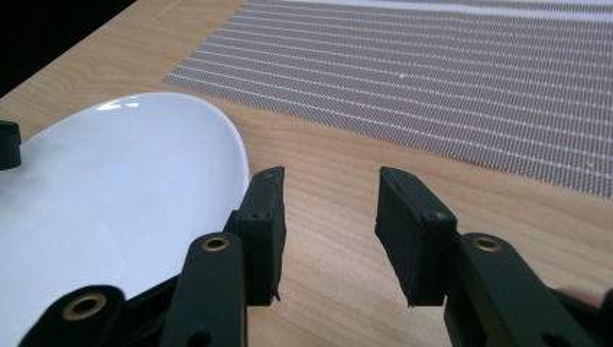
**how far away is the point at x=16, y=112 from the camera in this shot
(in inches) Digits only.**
12.6

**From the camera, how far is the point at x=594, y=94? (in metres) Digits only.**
0.184

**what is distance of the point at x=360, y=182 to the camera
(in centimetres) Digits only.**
18.3

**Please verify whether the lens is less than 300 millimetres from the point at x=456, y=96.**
yep

